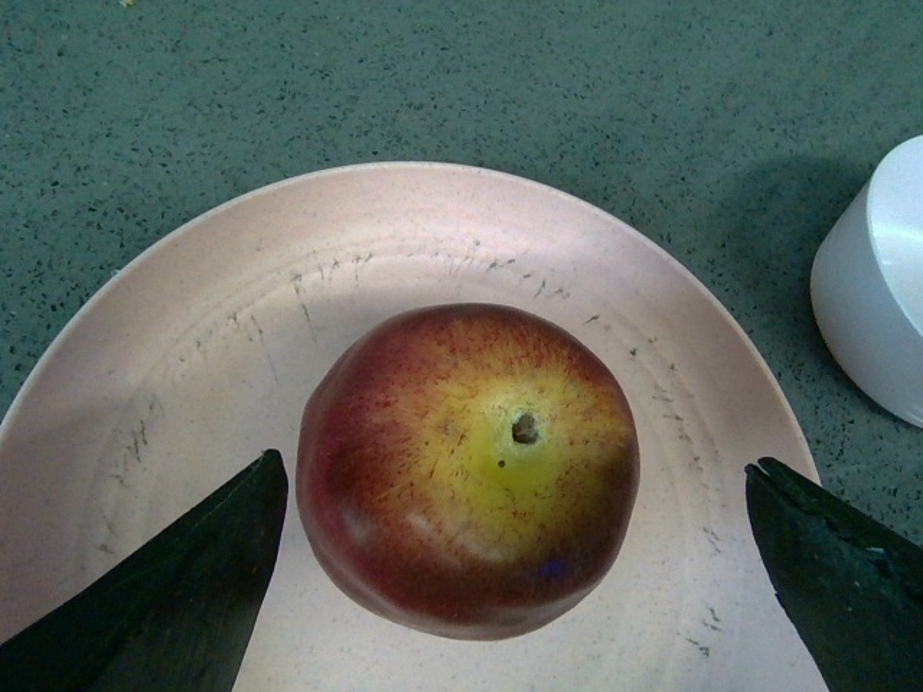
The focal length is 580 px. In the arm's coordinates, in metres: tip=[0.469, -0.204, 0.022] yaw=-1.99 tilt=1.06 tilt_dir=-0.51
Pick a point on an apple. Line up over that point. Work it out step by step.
Apple: at (466, 475)
Where the gripper would land: (503, 484)
Error right in the picture ≈ -0.007 m
Error up in the picture ≈ 0.001 m
Picture right, in the arm's axes = (cos(yaw), sin(yaw)) = (cos(-1.99), sin(-1.99)) = (-0.407, -0.913)
Picture up, in the arm's axes = (-sin(yaw), cos(yaw)) = (0.913, -0.407)
Move = error right × picture right + error up × picture up = -0.007 × (-0.407, -0.913) + 0.001 × (0.913, -0.407) = (0.004, 0.006) m
New position = tip + move = (0.469, -0.204) + (0.004, 0.006) = (0.473, -0.198) m
Distance to move = √(0.004² + 0.006²) = 0.007 m
Lined up to begin with (within 0.02 m)? 0.007 < 0.02, so yes
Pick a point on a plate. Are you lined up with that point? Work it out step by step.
Plate: at (188, 368)
Where the gripper would land: (503, 484)
Error right in the picture ≈ -0.081 m
Error up in the picture ≈ 0.050 m
Picture right, in the arm's axes = (cos(yaw), sin(yaw)) = (cos(-1.99), sin(-1.99)) = (-0.407, -0.913)
Picture up, in the arm's axes = (-sin(yaw), cos(yaw)) = (0.913, -0.407)
Move = error right × picture right + error up × picture up = -0.081 × (-0.407, -0.913) + 0.050 × (0.913, -0.407) = (0.079, 0.054) m
New position = tip + move = (0.469, -0.204) + (0.079, 0.054) = (0.548, -0.150) m
Distance to move = √(0.079² + 0.054²) = 0.096 m
Lined up (within 0.02 m)? 0.096 ≥ 0.02, so no
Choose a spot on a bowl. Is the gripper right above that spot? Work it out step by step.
Bowl: at (867, 273)
Where the gripper would land: (503, 484)
Error right in the picture ≈ 0.128 m
Error up in the picture ≈ 0.084 m
Picture right, in the arm's axes = (cos(yaw), sin(yaw)) = (cos(-1.99), sin(-1.99)) = (-0.407, -0.913)
Picture up, in the arm's axes = (-sin(yaw), cos(yaw)) = (0.913, -0.407)
Move = error right × picture right + error up × picture up = 0.128 × (-0.407, -0.913) + 0.084 × (0.913, -0.407) = (0.025, -0.151) m
New position = tip + move = (0.469, -0.204) + (0.025, -0.151) = (0.494, -0.355) m
Distance to move = √(0.025² + (-0.151)²) = 0.153 m
Lined up (within 0.02 m)? 0.153 ≥ 0.02, so no
